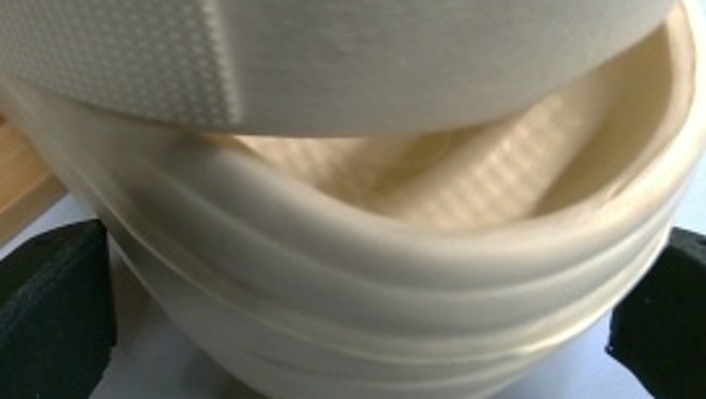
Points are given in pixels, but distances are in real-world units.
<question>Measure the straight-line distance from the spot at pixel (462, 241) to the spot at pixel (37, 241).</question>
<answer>6 centimetres</answer>
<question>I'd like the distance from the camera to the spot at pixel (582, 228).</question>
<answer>7 centimetres</answer>
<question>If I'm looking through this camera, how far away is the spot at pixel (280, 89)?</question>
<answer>5 centimetres</answer>
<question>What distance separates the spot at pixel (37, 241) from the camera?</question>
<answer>8 centimetres</answer>
